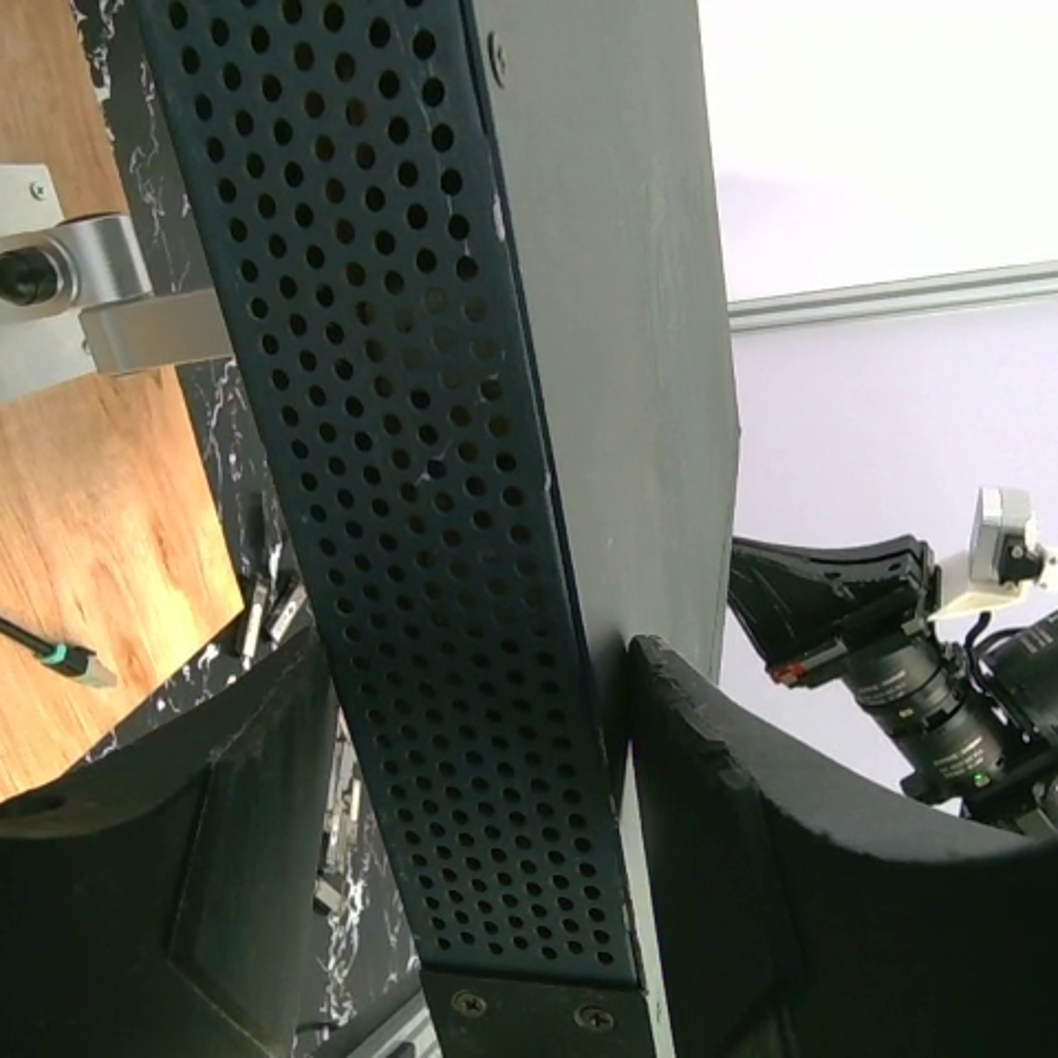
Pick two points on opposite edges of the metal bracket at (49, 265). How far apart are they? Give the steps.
Actual span ≈ 10.0 cm
Endpoints: (27, 167), (74, 378)
Span in the image = √((74 - 27)² + (378 - 167)²) = 216 px
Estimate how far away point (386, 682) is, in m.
0.131
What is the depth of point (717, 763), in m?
0.087
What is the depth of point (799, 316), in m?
0.981
